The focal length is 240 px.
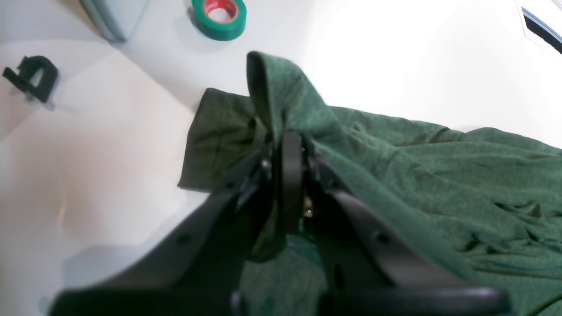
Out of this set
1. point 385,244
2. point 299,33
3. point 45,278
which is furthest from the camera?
point 299,33

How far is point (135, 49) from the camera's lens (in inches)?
9.50

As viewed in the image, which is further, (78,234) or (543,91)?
(543,91)

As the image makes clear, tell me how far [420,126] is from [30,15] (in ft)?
1.359

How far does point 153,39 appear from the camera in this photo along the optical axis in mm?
248

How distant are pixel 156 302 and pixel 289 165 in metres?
0.069

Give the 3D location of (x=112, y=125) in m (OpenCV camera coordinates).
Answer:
(-0.165, -0.033, 0.226)

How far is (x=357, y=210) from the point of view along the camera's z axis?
73 millimetres

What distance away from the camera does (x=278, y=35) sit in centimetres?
28.0

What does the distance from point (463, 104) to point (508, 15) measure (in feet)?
0.679

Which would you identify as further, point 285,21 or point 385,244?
point 285,21

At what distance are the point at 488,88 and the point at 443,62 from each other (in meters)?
0.074

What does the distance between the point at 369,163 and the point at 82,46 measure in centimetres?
30.3

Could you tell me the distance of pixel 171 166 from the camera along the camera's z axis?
228 millimetres

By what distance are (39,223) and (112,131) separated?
0.314ft

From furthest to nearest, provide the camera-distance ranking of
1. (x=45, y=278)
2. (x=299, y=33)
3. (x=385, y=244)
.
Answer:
(x=299, y=33), (x=45, y=278), (x=385, y=244)

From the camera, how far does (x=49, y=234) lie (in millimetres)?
198

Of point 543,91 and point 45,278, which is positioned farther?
point 543,91

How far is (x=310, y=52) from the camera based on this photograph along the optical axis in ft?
0.926

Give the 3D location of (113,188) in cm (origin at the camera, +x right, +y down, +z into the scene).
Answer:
(-15.7, 2.6, 21.6)

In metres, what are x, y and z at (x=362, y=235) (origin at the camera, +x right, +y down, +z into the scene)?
(0.020, 0.020, 0.063)

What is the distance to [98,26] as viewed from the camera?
22.2 centimetres

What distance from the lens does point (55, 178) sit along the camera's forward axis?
0.207 m
